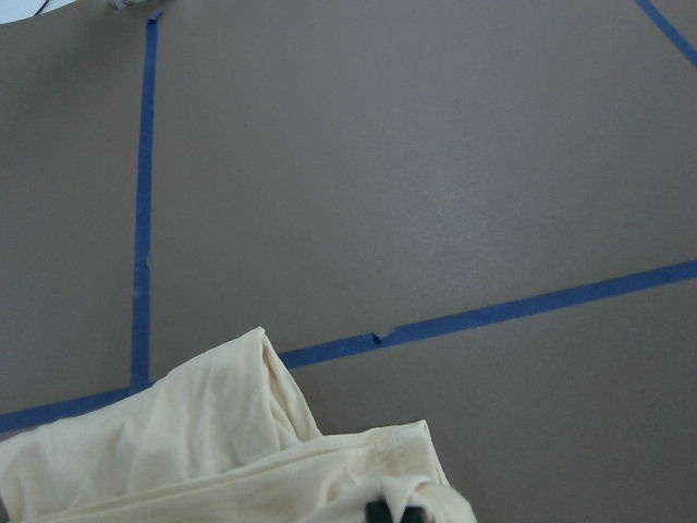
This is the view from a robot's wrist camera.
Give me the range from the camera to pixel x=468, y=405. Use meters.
The depth is 0.243 m.

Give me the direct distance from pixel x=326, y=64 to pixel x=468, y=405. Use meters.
0.282 m or so.

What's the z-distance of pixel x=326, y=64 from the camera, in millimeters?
Around 396 mm.

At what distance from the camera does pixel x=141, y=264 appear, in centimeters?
That's 30.9 cm.

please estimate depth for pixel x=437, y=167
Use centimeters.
Roughly 32.8 cm.

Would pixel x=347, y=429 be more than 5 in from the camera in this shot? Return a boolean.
true

